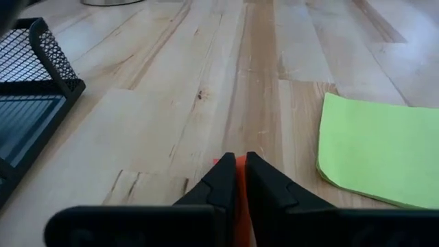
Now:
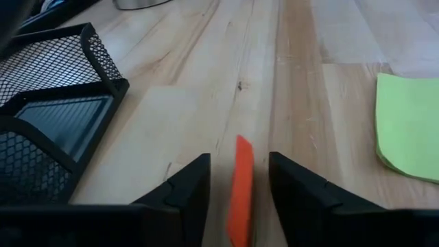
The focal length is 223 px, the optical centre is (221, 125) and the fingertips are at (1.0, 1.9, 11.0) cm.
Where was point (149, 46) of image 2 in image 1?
[111, 46]
